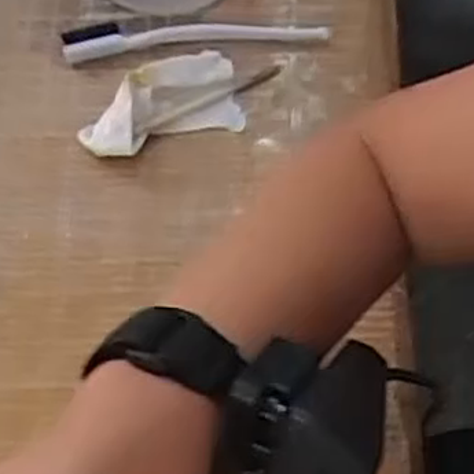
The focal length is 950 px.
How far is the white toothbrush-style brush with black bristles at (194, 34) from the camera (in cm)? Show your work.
Edge pixels: (61, 47), (323, 25)
Real size ≈ 17.3 cm
Size in pixels = √((323 − 61)² + (47 − 25)²) = 263 px
Depth = focal length × real size ÷ size in pixels = 950 × 17.3 ÷ 263 = 62.5 cm
